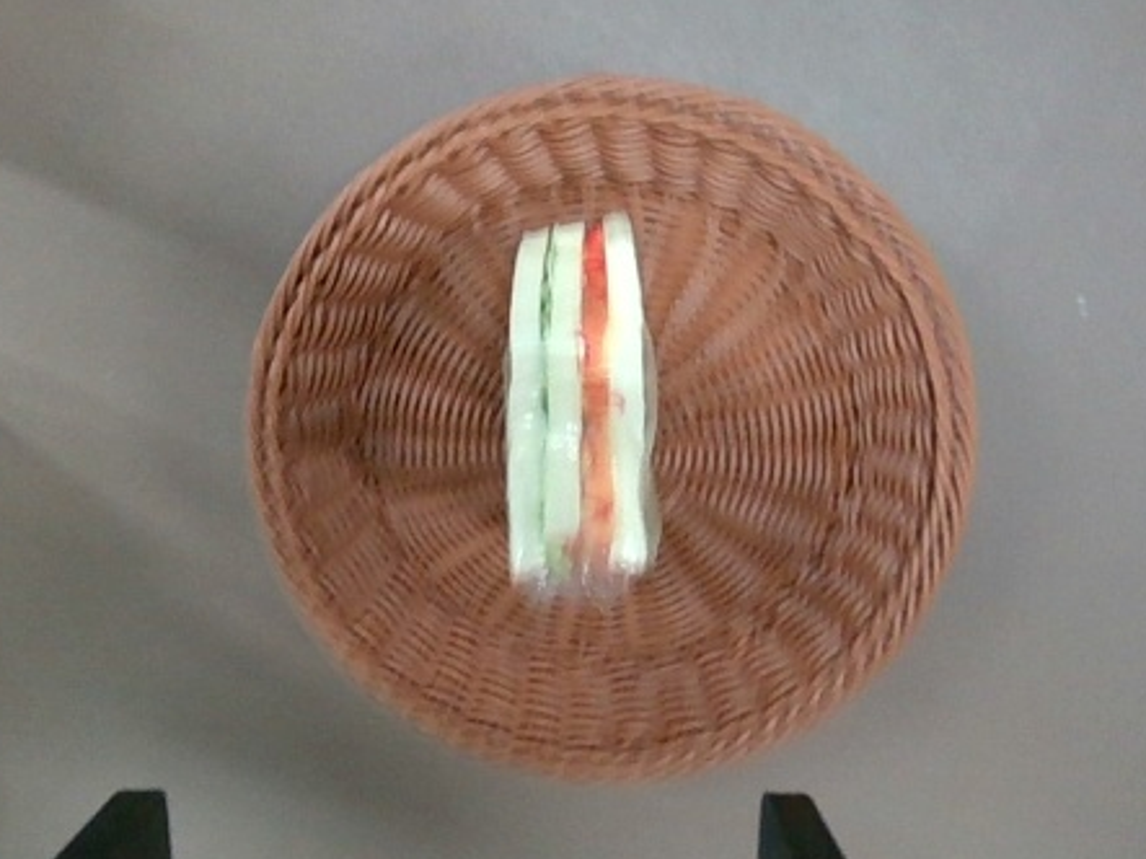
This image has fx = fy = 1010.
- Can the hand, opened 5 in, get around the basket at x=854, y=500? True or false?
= False.
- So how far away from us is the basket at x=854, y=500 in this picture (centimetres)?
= 44.2
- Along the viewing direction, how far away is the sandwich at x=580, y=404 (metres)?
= 0.359
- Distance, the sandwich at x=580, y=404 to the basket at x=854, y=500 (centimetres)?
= 15.3
